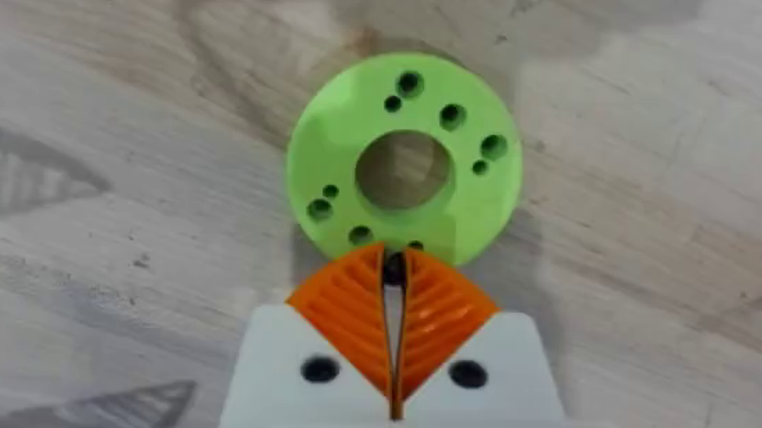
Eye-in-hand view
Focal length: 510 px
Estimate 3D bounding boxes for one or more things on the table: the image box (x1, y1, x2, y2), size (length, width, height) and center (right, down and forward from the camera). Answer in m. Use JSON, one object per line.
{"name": "green plastic ring", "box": [286, 53, 521, 265], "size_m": [0.081, 0.075, 0.037], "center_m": [0.007, -0.020, 0.189]}

